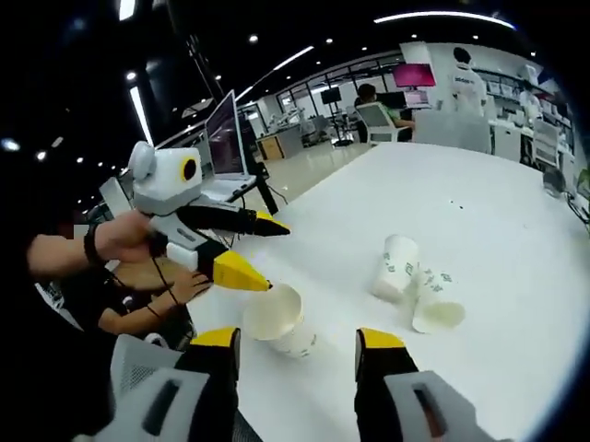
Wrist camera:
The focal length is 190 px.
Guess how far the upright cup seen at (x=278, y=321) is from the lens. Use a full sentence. In camera coordinates, the upright cup seen at (x=278, y=321) has a depth of 0.186 metres.
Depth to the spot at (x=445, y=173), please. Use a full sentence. The depth of the spot at (x=445, y=173) is 0.482 metres.
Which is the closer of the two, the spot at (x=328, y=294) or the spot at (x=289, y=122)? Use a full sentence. Checking the spot at (x=328, y=294) against the spot at (x=289, y=122), the one with less depth is the spot at (x=328, y=294).
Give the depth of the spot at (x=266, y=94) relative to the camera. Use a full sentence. The estimated depth of the spot at (x=266, y=94) from the camera is 4.949 metres.
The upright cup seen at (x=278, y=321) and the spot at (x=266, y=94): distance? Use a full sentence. The actual distance between the upright cup seen at (x=278, y=321) and the spot at (x=266, y=94) is close to 6.730 metres.
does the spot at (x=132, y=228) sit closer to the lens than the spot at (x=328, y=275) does yep
